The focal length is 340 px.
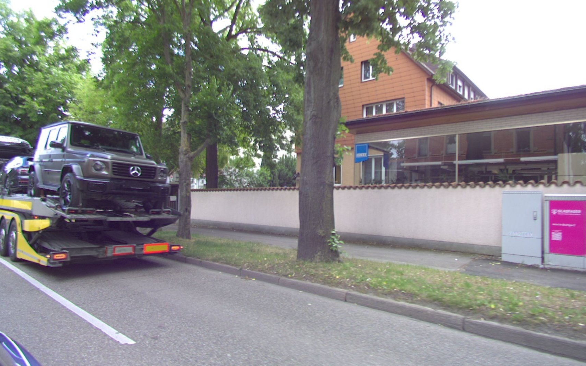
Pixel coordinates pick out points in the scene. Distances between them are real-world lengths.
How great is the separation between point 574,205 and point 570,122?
11.5ft

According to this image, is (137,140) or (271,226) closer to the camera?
(137,140)

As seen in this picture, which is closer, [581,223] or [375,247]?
[581,223]

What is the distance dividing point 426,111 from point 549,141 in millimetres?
6442

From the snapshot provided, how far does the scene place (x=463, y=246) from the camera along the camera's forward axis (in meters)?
8.76

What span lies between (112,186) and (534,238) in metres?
8.63

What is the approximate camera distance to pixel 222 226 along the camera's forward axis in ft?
50.8

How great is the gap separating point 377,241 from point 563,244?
4.57 metres

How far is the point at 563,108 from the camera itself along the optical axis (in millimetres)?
9261

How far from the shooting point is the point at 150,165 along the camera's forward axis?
6.40m

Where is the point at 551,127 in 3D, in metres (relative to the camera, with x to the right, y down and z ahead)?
(8.41, -1.77, 11.13)

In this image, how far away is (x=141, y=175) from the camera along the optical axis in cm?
629

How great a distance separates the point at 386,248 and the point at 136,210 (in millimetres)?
6651

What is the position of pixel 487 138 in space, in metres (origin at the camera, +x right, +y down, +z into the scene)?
(7.54, -1.67, 13.24)

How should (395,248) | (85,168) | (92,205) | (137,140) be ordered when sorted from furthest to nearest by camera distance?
1. (395,248)
2. (137,140)
3. (85,168)
4. (92,205)

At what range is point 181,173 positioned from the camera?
7035 millimetres

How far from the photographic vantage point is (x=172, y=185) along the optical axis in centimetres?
668

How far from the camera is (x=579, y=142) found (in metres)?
13.7

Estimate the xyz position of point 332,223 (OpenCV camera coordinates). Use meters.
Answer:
(0.81, 0.81, 6.99)

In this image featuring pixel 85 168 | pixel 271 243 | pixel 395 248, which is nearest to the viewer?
pixel 85 168

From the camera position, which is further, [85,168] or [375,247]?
[375,247]

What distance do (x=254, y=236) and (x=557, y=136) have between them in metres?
11.8

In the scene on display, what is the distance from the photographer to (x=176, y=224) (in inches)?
311
